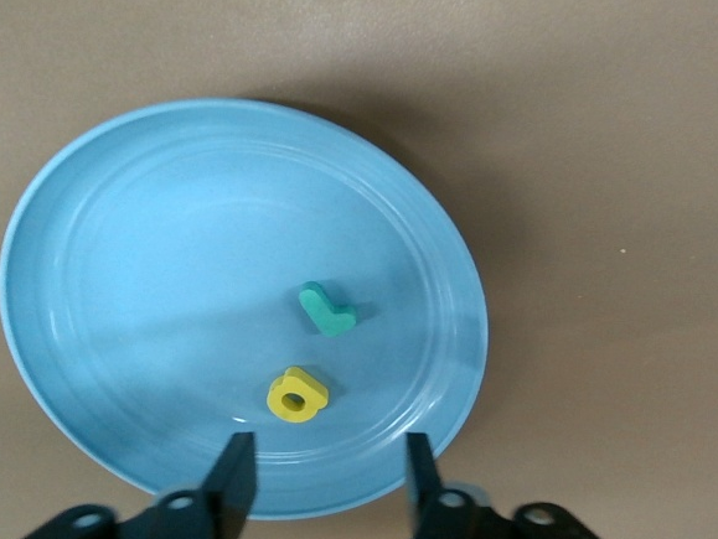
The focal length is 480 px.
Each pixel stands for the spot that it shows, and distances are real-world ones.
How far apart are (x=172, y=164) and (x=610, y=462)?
253 millimetres

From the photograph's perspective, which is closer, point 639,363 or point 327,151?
point 327,151

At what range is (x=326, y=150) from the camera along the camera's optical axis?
0.17m

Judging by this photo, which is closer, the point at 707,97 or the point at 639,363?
the point at 707,97

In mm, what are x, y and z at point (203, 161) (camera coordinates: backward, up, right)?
(-183, 41, -59)

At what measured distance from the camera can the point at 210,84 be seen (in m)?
0.18

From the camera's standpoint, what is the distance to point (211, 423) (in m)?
0.23

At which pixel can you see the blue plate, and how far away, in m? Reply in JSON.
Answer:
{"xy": [120, 294], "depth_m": 0.209}

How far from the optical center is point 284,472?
0.782 ft

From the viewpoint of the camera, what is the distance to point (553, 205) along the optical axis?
0.19 metres

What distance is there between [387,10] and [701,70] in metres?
0.11

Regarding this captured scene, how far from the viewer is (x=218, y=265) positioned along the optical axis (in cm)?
20.4

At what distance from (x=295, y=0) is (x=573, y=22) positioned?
0.10 meters

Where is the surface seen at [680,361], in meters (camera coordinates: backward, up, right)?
(-0.219, -0.042, 0.148)

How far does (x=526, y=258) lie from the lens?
201 mm

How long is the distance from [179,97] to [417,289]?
0.391ft

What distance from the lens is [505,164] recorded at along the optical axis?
0.19 meters

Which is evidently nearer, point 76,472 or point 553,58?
point 553,58
